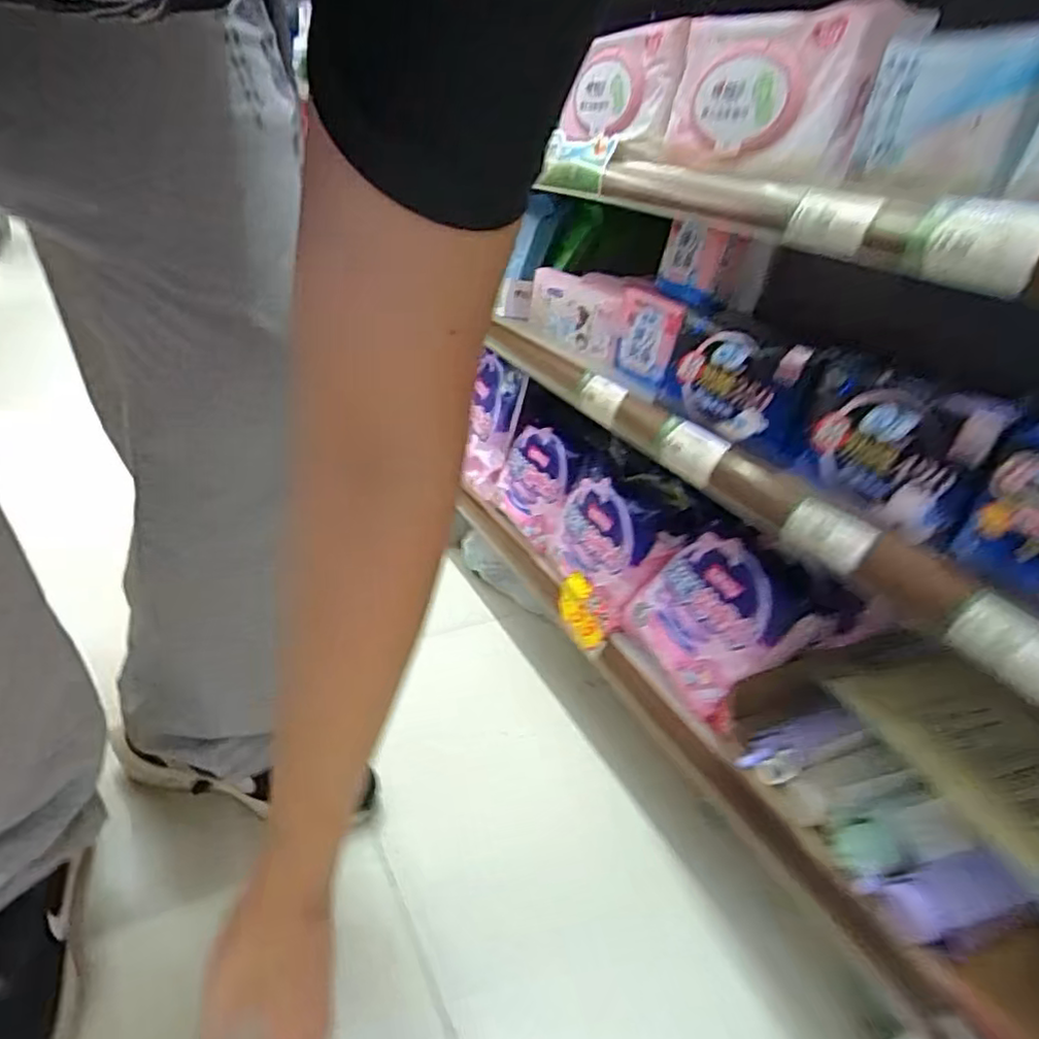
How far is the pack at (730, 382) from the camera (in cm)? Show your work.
Endpoints: (672, 360), (805, 407)
Physical size ≈ 12.3 cm
Size in the image = sqrt((805 - 672)^2 + (407 - 360)^2) = 141 px
Focal length ≈ 670 px
Distance from the camera = focal length * physical size / size in the image = 670 * 12.3 / 141 = 58.4 cm
